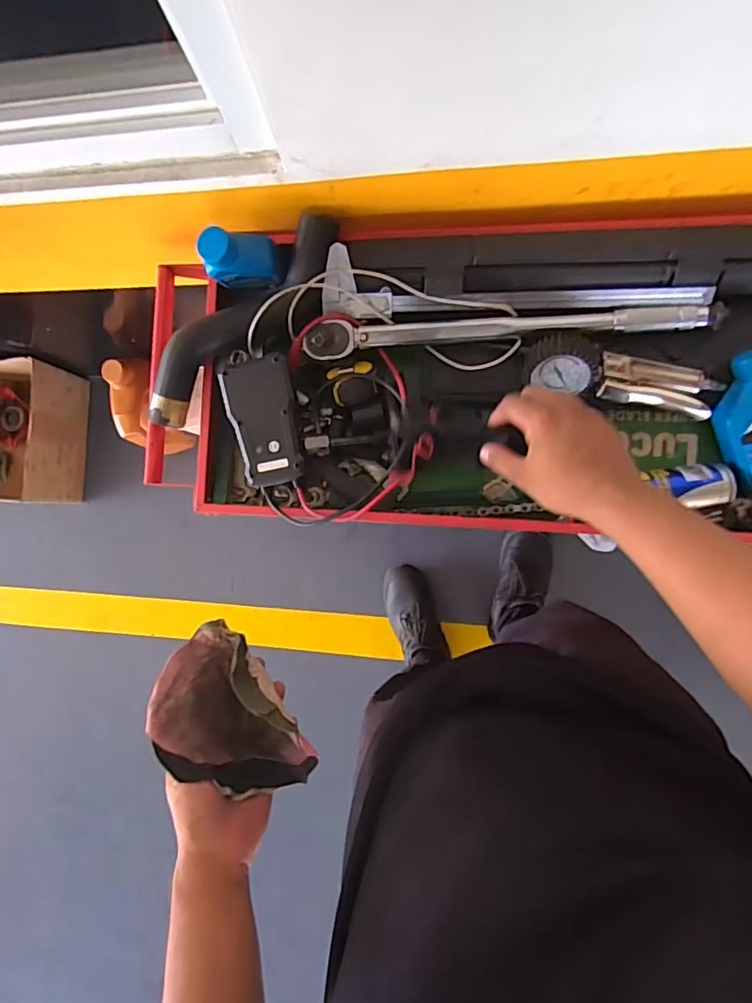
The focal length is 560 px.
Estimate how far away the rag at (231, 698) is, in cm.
50.1
